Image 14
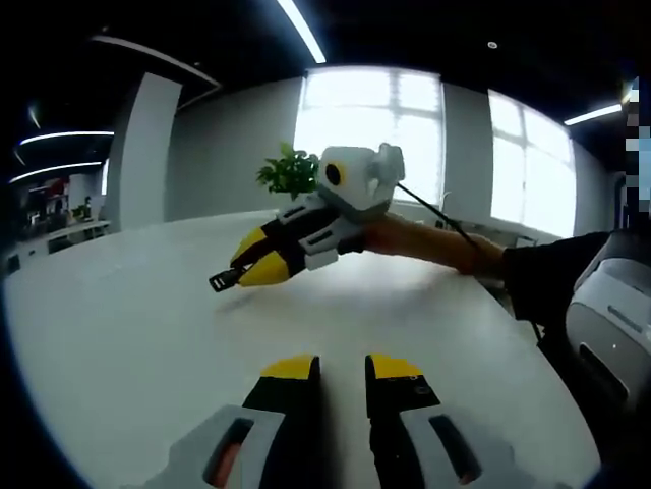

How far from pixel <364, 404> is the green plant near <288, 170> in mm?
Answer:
1067 millimetres
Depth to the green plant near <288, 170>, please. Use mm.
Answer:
1005 millimetres
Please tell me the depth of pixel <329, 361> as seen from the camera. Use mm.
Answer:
131 millimetres
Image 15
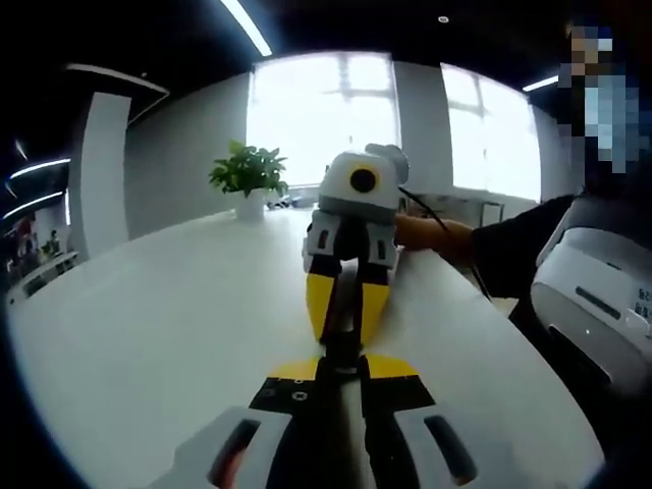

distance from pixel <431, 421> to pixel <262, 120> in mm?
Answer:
3026 millimetres
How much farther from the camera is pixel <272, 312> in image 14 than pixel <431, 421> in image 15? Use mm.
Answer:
142 millimetres
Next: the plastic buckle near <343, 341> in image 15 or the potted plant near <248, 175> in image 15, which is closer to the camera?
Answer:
The plastic buckle
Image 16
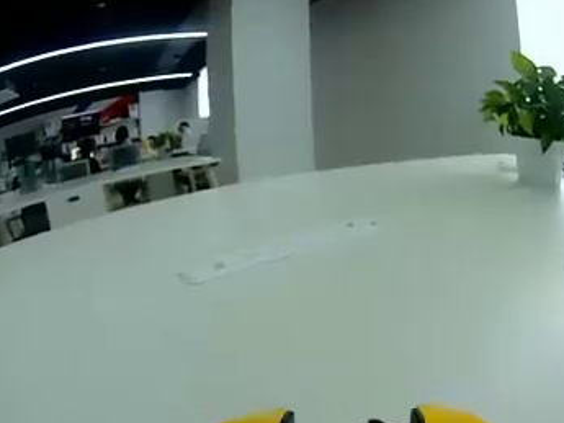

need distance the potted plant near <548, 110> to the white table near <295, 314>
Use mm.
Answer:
929 millimetres
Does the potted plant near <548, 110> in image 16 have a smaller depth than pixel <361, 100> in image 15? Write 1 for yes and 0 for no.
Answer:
1
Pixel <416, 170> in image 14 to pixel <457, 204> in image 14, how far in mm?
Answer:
636 millimetres
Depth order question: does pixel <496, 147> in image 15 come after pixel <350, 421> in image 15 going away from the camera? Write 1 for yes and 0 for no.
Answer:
1
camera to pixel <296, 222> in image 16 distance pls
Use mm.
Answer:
577 millimetres
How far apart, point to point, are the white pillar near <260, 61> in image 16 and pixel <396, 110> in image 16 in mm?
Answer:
1364 millimetres
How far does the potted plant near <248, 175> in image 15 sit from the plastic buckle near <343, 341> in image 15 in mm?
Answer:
995 millimetres
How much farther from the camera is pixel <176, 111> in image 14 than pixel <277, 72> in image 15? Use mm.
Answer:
445 millimetres
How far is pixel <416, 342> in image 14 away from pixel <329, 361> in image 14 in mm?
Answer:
74 millimetres
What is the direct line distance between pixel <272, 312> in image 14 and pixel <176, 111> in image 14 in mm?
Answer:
4597 millimetres
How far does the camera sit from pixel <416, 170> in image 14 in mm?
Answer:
2349 millimetres
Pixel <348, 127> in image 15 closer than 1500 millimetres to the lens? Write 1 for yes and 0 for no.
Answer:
0
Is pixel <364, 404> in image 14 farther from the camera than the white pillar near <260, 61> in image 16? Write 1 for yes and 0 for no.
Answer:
0
